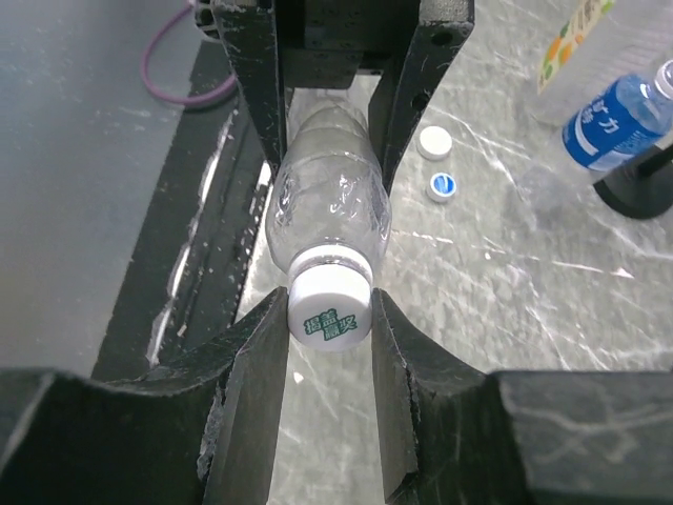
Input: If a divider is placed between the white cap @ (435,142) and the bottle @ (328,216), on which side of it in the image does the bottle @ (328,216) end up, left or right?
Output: left
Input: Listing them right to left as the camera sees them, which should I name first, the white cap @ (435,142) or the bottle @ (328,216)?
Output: the white cap
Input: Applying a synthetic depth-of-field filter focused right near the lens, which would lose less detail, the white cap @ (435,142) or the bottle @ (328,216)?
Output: the bottle
